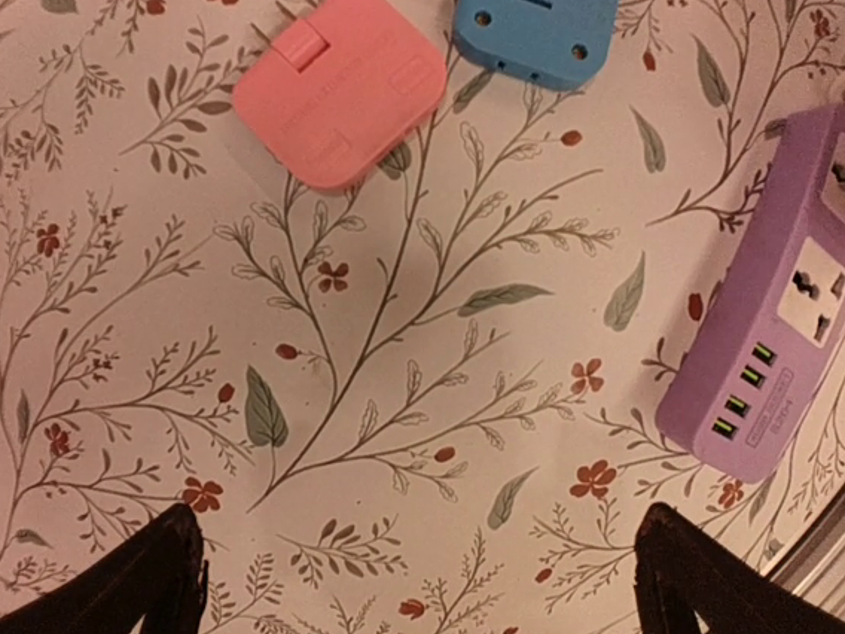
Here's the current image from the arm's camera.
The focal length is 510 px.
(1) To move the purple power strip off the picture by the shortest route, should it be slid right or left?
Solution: right
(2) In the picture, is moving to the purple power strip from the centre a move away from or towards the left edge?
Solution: away from
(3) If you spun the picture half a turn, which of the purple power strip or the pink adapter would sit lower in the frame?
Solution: the pink adapter
